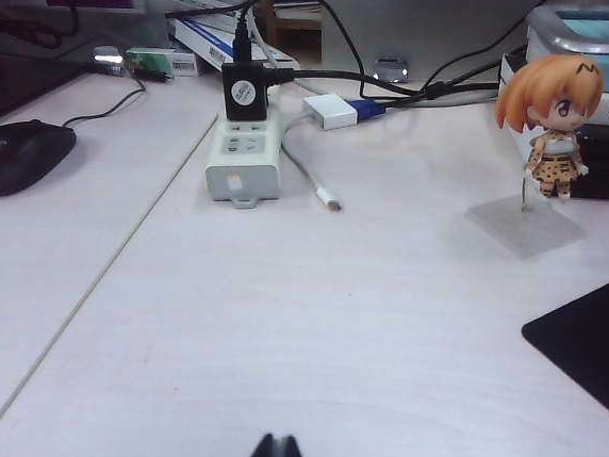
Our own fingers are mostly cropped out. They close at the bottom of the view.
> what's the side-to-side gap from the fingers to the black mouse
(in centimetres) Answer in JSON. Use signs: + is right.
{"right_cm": -25.1}
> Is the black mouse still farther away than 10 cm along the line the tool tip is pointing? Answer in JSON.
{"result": true}
